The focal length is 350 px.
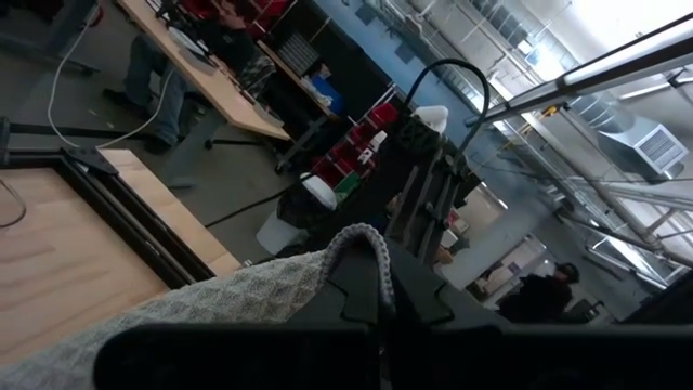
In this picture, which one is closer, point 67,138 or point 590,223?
point 67,138

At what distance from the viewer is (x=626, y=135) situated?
3.255 m

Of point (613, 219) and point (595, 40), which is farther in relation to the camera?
point (613, 219)

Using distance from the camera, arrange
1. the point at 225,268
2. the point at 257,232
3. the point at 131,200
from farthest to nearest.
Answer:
the point at 257,232 > the point at 225,268 > the point at 131,200

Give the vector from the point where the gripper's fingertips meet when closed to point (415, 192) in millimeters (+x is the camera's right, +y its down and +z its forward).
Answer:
(57, -25, 244)

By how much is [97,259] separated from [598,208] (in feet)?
16.959

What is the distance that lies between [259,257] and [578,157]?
12.309ft

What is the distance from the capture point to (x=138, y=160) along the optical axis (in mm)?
688

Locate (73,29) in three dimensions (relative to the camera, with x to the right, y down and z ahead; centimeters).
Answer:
(-184.3, -112.6, 232.0)

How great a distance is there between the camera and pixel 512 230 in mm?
4497

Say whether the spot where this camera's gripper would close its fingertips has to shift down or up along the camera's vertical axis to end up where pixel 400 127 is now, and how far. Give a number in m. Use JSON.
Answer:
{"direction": "up", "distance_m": 0.110}

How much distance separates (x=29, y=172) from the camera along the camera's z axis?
47.2cm

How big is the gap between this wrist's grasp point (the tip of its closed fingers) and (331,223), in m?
0.371

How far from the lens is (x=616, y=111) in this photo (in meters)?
3.218

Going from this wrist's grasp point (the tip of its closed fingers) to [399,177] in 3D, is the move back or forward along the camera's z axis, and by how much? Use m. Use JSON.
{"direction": "forward", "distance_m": 0.350}

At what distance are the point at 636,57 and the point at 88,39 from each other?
3966 millimetres

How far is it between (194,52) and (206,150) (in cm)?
144.2

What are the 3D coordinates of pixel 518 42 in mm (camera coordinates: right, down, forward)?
(1692, -1553, 3475)

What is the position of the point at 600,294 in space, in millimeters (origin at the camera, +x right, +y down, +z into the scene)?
(3130, 1192, 4317)

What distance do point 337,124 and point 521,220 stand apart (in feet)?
8.719

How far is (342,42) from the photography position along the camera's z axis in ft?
14.096

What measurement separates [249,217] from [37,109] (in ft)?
4.777

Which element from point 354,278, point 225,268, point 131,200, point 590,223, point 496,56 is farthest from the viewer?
point 590,223

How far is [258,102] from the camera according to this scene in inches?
90.09

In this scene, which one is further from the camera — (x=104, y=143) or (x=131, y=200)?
(x=104, y=143)

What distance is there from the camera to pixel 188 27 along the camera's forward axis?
6.792 feet

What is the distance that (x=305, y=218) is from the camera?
8.445 feet
